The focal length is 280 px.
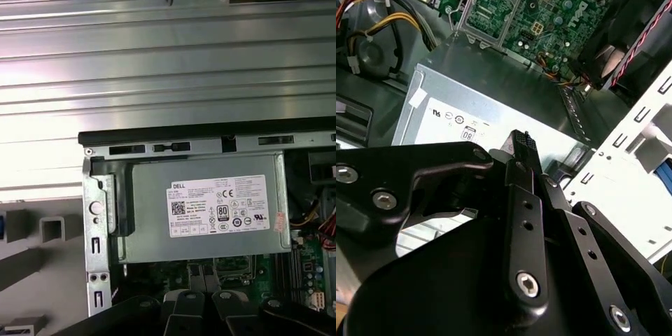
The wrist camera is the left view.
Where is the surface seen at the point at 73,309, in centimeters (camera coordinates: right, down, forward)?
(-12.3, 18.5, 36.5)

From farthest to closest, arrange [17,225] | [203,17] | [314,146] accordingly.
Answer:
[203,17] > [17,225] > [314,146]

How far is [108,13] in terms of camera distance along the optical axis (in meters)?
0.395

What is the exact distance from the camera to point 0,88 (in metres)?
0.397

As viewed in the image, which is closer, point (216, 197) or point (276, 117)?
point (216, 197)

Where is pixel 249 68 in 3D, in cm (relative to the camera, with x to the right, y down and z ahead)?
(11.3, -13.8, 37.8)

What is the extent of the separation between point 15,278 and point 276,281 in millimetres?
310

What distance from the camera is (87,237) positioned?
20.1 centimetres

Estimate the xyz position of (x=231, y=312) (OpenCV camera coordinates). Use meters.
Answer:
(0.023, 0.052, 0.097)

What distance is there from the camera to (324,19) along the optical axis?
14.85 inches

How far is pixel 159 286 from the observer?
0.348 meters

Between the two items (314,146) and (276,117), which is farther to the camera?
(276,117)

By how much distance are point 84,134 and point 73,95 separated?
0.688 feet

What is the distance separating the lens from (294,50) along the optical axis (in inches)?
14.82

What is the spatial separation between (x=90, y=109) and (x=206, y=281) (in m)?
0.313

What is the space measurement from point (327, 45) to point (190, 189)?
12.67 inches

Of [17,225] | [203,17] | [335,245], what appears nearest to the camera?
[335,245]

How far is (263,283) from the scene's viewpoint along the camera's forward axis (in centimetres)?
33.9

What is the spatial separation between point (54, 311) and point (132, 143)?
0.940ft

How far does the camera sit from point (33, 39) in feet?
1.308

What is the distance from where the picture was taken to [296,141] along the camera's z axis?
0.203m

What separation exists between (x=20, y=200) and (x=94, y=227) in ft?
0.776

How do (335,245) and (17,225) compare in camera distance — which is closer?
(335,245)
